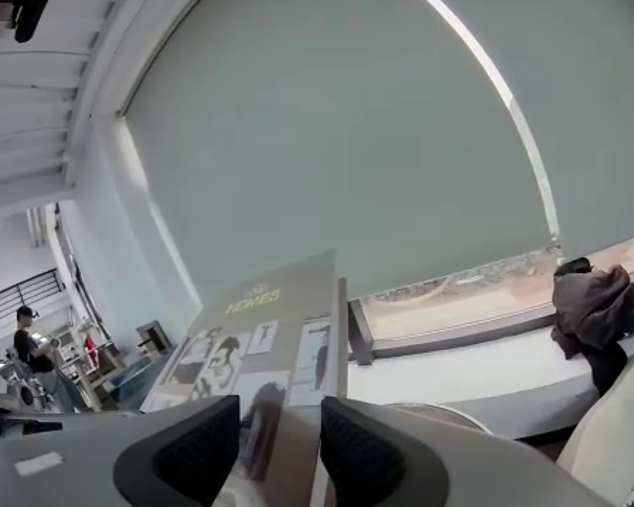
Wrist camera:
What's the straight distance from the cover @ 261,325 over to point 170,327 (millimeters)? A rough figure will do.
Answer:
1404 mm
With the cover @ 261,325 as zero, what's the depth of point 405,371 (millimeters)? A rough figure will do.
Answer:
659 mm
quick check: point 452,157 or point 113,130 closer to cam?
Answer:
Point 452,157
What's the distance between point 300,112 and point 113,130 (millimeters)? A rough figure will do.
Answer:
1444 mm
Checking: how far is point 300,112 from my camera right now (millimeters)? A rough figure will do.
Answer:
748 mm
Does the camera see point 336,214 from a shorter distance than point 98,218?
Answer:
Yes
